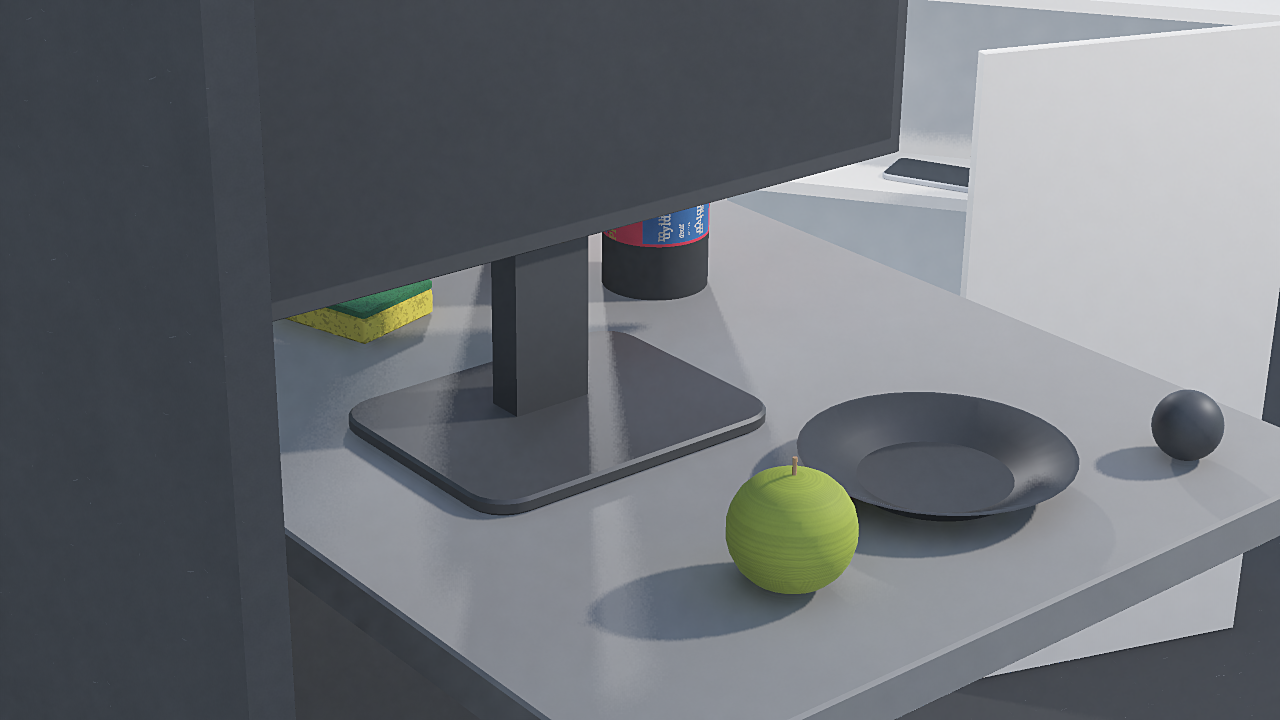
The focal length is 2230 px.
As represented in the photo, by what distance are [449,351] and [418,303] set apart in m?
0.059

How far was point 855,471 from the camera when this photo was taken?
1.316 meters

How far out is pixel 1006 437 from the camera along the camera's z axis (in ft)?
4.412

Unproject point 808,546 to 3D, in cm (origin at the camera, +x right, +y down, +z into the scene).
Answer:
(8.7, 9.6, 115.5)

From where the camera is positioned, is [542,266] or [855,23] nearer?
[542,266]

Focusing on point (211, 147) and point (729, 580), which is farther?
point (729, 580)

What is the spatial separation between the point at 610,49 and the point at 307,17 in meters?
0.209

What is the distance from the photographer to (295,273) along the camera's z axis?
47.78 inches

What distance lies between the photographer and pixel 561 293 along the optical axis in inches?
53.38

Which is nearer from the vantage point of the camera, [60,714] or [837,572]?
[60,714]

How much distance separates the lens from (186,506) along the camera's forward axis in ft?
2.778

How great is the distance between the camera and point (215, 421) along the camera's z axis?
2.652 feet

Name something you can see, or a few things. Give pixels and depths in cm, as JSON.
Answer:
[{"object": "ball", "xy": [1187, 425], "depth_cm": 131.9}, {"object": "plate", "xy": [939, 454], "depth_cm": 133.9}]

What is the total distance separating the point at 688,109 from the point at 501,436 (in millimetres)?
229

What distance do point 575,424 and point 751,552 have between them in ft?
0.737

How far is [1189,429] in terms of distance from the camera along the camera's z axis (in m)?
1.319

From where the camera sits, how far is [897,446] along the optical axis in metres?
1.348

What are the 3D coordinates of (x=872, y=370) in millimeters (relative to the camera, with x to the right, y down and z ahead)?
(152, 7, 1460)
